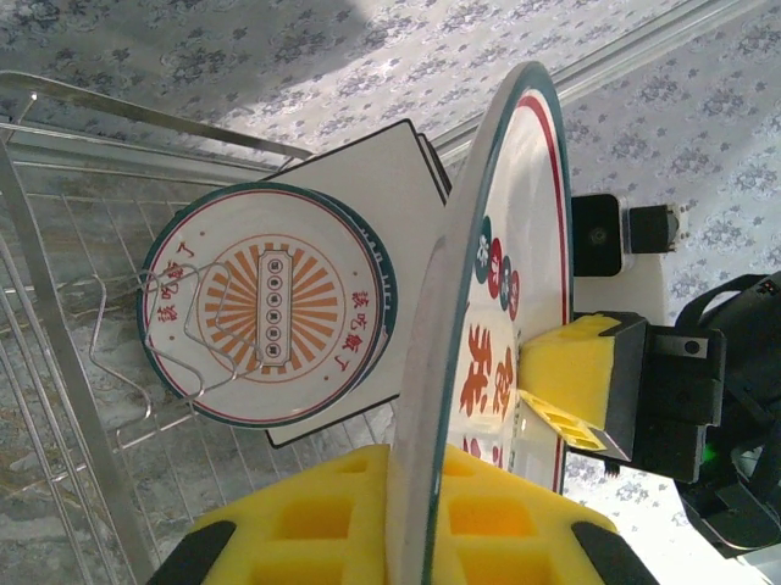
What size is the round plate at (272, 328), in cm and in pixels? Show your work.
Real size ~ 17.9 cm
Opposite edges: (157, 372), (362, 236)
Size in the image = sqrt((362 - 157)**2 + (372 - 236)**2) = 246 px
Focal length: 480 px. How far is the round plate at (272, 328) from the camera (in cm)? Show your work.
Depth = focal length * real size / size in the image = 480 * 17.9 / 246 = 34.9 cm
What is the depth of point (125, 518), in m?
0.206
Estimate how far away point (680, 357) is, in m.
0.212
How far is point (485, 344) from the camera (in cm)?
13.5
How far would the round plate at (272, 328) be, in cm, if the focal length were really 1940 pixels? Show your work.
Depth = focal length * real size / size in the image = 1940 * 17.9 / 246 = 141.2 cm
